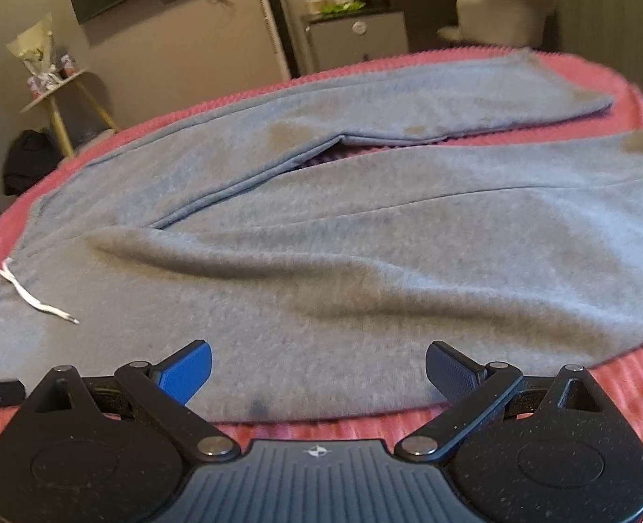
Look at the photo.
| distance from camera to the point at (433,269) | 0.22 metres |
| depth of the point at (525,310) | 0.18 metres |
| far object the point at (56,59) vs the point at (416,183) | The point at (56,59) |
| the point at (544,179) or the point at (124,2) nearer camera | The point at (544,179) |
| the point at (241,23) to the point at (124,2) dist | 0.70 metres |
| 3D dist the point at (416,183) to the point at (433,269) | 0.09 metres |
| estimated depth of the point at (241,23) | 1.50 metres |
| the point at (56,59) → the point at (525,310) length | 2.18 metres |
